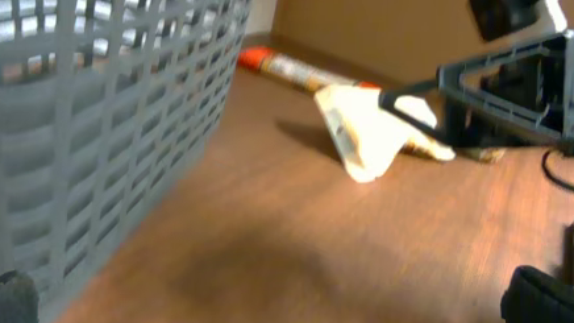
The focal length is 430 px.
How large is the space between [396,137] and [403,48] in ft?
1.50

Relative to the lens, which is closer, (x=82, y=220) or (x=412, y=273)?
(x=82, y=220)

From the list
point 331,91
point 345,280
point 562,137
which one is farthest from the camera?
point 331,91

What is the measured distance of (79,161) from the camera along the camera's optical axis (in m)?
0.23

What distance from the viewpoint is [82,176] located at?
0.24 metres

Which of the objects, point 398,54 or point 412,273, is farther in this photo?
point 398,54

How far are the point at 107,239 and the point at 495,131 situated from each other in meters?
0.30

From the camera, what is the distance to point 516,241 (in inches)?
19.65

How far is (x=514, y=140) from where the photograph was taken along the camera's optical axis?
1.016ft

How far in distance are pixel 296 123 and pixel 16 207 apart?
0.48 metres

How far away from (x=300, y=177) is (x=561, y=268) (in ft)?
1.01

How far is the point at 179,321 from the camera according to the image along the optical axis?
12.22 inches

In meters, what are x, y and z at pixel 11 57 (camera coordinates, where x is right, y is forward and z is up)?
(-0.105, 0.160, 0.040)

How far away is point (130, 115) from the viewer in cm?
27.6

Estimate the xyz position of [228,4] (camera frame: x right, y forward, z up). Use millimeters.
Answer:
(-49, 356, 133)

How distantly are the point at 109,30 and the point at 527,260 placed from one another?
1.543 ft

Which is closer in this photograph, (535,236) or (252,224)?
(252,224)

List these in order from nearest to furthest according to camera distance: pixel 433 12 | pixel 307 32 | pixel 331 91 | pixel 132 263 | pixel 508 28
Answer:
pixel 508 28 < pixel 132 263 < pixel 331 91 < pixel 433 12 < pixel 307 32

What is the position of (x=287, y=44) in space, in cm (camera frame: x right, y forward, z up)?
(0.2, 105.0, 29.1)

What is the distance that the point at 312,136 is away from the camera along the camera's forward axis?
0.62m

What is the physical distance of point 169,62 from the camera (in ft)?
0.97

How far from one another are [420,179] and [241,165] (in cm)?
24.6

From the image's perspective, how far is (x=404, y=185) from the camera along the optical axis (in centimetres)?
55.6
